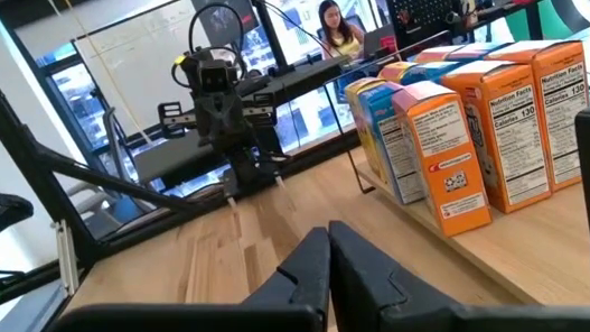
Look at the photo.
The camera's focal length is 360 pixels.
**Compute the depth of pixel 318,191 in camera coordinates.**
64.6 centimeters.

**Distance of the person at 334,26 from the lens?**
340.2 centimeters.

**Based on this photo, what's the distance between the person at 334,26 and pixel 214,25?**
219.8 centimeters.

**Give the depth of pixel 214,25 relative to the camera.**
144.9 centimeters.

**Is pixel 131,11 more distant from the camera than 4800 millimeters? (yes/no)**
No.

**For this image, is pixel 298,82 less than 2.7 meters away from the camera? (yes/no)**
Yes.

